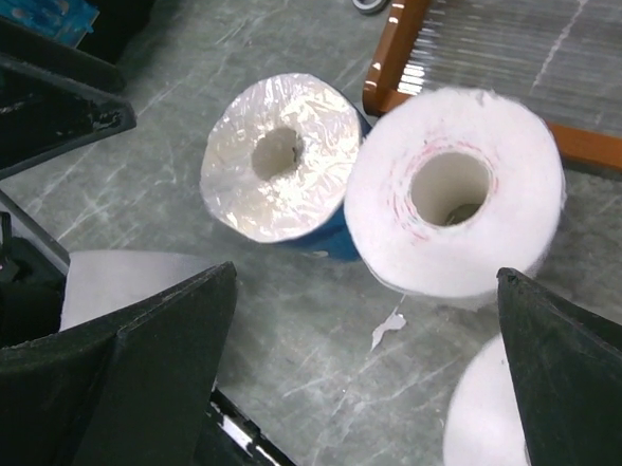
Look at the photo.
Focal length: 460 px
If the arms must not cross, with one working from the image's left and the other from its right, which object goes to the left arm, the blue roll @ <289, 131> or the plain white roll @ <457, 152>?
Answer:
The blue roll
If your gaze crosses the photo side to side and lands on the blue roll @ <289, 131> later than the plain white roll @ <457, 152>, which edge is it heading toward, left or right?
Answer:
Left
